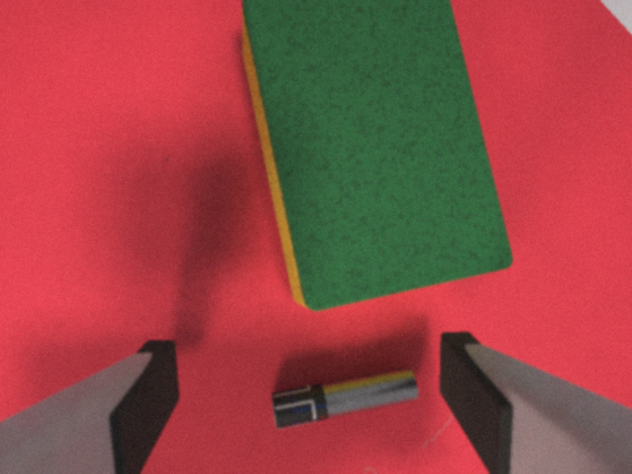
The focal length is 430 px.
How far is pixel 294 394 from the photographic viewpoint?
5.06 inches

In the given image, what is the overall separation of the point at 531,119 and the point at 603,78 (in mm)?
34

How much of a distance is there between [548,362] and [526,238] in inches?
1.67

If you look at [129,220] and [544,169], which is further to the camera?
[544,169]

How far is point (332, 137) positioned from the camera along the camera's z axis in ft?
0.363

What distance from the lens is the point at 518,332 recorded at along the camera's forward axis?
0.491 ft

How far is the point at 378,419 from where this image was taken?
0.459 feet

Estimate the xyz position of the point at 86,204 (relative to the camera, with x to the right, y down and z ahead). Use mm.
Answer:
(-72, -10, 132)

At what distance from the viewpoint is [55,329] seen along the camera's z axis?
0.418 feet

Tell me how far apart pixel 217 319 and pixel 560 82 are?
0.147 m

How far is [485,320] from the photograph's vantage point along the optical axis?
5.84 inches

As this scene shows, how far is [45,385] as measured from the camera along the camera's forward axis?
126mm

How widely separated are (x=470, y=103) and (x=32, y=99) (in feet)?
0.431

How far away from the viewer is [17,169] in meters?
0.130

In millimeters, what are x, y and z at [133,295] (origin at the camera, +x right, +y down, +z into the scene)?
(-56, 18, 132)

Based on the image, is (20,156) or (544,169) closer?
(20,156)
